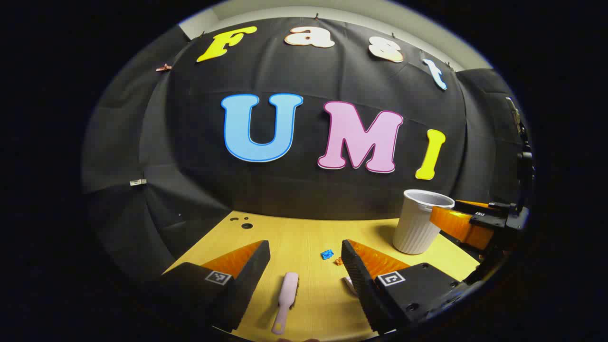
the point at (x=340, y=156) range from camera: 57.2 cm.
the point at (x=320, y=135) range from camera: 54.7 cm.
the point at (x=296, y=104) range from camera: 49.3 cm.
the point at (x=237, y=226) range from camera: 60.1 cm.
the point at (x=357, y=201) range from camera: 65.6 cm.
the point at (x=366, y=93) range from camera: 47.6 cm.
